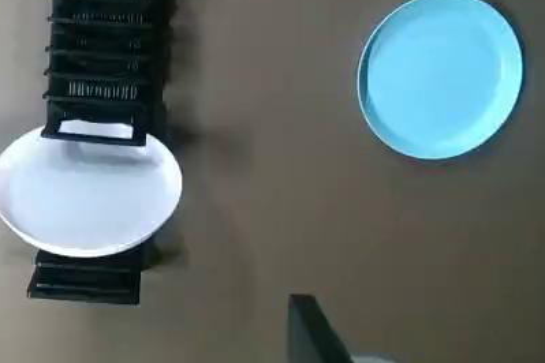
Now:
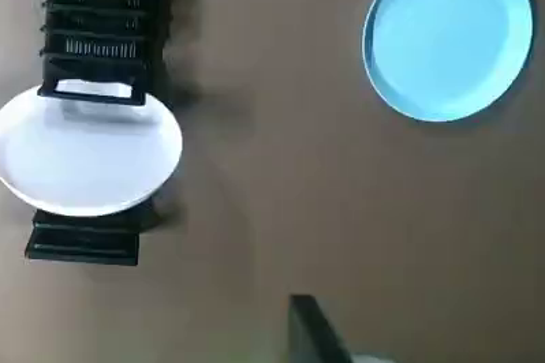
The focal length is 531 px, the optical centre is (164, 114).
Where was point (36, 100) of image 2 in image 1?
[39, 141]
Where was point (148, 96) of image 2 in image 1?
[148, 136]
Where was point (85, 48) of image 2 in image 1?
[87, 90]
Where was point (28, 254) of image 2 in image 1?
[30, 293]
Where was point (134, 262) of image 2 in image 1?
[136, 301]
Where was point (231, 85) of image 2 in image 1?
[230, 124]
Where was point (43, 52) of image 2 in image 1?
[46, 95]
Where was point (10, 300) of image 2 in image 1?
[12, 340]
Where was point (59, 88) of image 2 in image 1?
[62, 129]
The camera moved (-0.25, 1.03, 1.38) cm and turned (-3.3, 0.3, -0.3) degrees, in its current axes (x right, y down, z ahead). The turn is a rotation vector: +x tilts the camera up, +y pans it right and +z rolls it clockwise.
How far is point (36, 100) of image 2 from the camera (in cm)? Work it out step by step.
Same point in image 1: (39, 141)
Lens distortion: small
With the camera's turn undone = (39, 141) rotated by (3.3, -0.3, 0.3) degrees = (36, 110)
Disparity in y = 110 - 100 = 10 px
Pixels from centre = 110 - 114 = -4 px
Depth = (focal length · move down - pixels from centre · move ahead) / disparity = (531 · 1.03 - (-4) · 1.38) / 10 = (546.93 - (-5.52)) / 10 = 552.45 / 10 = 55.2 cm
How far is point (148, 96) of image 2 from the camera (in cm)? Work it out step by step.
Same point in image 1: (148, 136)
Lens distortion: small
With the camera's turn undone = (148, 136) rotated by (3.3, -0.3, 0.3) degrees = (145, 105)
Disparity in y = 105 - 96 = 9 px, too small to triangulate
Estimated depth ≈ 55.0 cm
